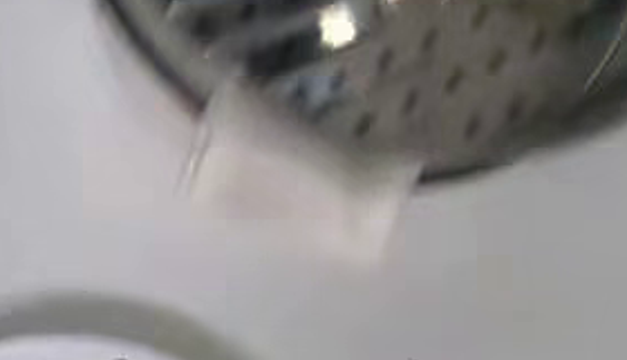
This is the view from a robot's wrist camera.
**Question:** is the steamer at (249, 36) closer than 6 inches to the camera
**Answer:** no

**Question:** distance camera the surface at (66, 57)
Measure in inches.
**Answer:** 17.9 inches

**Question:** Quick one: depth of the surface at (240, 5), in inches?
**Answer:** 13.2 inches

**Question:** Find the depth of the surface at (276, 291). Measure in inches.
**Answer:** 18.4 inches

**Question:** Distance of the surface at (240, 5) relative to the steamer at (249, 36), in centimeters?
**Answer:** 1.5 centimeters

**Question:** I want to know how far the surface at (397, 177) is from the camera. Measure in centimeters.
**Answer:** 28.6 centimeters

